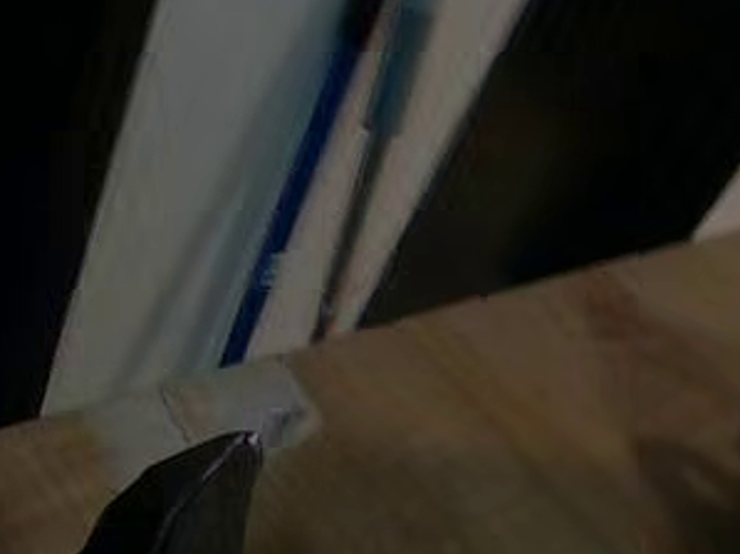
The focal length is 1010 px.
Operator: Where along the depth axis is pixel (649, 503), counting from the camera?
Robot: 27.7 cm.
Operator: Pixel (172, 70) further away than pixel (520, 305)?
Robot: Yes.
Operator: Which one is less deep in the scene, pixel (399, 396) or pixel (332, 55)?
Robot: Pixel (399, 396).
